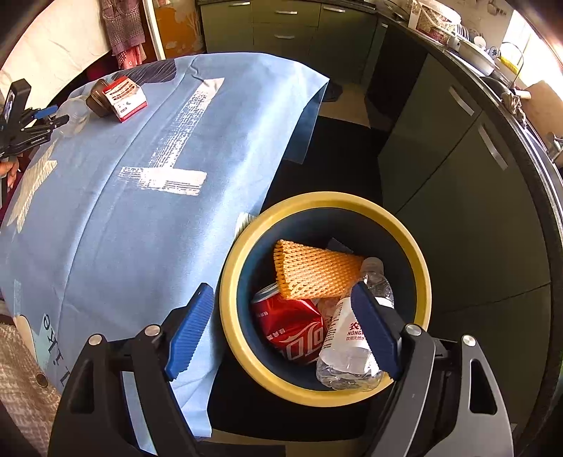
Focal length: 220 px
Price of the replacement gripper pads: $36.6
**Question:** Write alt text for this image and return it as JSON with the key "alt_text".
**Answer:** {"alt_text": "View from above of a yellow-rimmed round bin holding a red can, a plastic bottle and an orange textured item, with gripper fingers in front and a blue-covered table beside it"}

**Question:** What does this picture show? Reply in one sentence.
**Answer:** A black gripper is held over a round bin with a yellow rim that contains a crushed red can, a clear plastic bottle and an orange textured piece, next to a table with a blue cover in a kitchen.

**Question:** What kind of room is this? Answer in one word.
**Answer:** Kitchen

**Question:** I'd like to know which is nearer the camera: the bin at <229, 281> or the spot at pixel <133, 109>.
**Answer:** The bin at <229, 281>.

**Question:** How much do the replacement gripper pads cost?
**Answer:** They cost $36.6.

